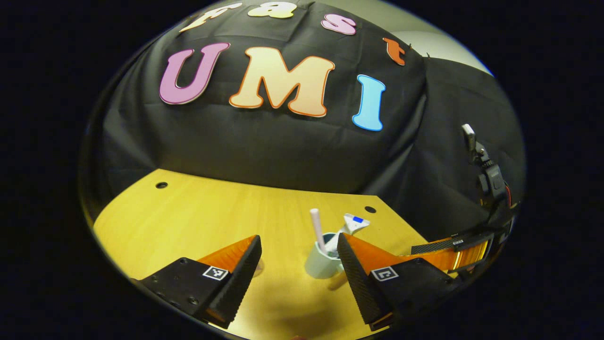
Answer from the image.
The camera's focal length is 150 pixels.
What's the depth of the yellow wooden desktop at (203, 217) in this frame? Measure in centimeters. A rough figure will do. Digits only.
32

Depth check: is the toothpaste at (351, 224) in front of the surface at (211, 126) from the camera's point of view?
Yes

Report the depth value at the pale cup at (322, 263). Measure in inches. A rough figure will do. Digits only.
8

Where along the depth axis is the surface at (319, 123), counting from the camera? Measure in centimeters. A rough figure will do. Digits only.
53

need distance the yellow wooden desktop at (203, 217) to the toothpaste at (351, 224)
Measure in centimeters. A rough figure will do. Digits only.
36

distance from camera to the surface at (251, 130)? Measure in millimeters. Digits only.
485

